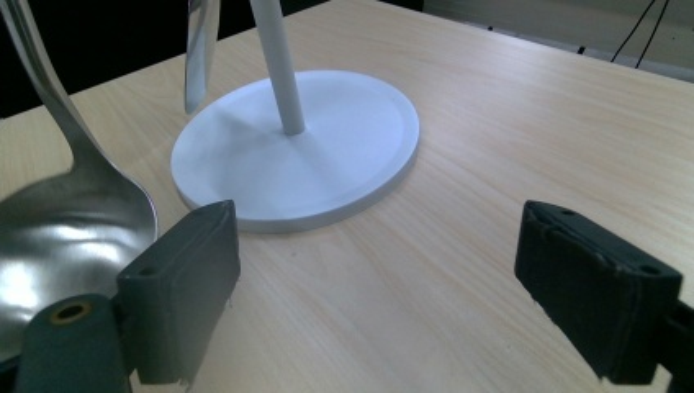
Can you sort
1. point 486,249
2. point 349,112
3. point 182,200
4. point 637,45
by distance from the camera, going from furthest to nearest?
point 637,45 → point 349,112 → point 182,200 → point 486,249

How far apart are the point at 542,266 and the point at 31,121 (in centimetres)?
49.9

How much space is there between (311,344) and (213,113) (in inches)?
9.47

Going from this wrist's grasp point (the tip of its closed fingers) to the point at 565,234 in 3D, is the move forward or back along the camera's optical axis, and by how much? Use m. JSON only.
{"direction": "back", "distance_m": 0.037}

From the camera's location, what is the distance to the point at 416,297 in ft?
0.639

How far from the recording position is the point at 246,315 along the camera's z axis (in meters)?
0.197

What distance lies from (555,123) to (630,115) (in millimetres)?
62

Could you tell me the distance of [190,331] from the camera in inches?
2.82

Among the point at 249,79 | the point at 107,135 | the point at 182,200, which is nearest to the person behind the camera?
the point at 182,200

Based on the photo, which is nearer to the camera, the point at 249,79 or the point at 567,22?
the point at 249,79

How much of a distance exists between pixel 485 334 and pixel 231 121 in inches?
10.35

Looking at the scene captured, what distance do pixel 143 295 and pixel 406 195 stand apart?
0.204 m

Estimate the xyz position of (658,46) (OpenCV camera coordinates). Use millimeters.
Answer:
(924, -442, 1047)

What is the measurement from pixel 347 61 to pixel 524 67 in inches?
7.40

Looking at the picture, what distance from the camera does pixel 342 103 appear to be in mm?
321

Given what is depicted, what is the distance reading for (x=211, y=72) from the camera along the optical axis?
424 mm

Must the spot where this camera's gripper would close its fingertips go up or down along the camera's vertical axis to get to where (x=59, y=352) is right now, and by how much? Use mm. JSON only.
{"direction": "down", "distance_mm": 16}

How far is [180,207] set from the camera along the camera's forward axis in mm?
263

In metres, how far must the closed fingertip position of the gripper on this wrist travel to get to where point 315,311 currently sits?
0.103

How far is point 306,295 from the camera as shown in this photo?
20.2 centimetres

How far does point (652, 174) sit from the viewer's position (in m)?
0.242

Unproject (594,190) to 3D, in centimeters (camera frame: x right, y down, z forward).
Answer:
(16.7, -0.3, 23.7)

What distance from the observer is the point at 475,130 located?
29.5 centimetres

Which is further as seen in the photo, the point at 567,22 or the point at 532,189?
the point at 567,22

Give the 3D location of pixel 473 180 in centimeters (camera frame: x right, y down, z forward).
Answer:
(9.1, -1.1, 25.4)

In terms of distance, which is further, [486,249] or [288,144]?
[288,144]

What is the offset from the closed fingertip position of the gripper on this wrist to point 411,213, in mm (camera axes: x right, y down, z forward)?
(34, 5, 125)
